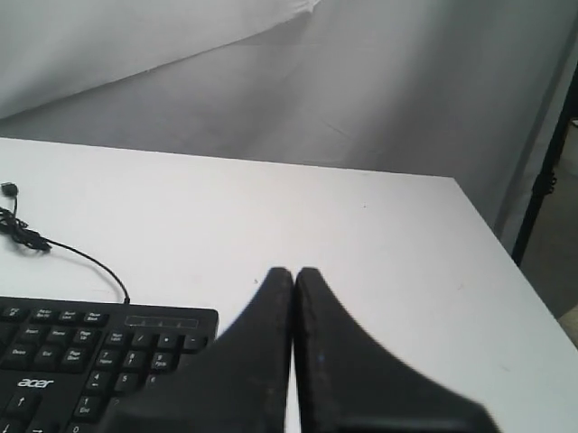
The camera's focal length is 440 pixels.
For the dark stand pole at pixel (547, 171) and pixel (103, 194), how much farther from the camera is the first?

Estimated 287 mm.

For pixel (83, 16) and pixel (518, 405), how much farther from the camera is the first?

Estimated 471 mm.

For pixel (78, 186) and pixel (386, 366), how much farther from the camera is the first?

Estimated 537 mm.

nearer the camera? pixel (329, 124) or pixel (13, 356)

Going with pixel (13, 356).

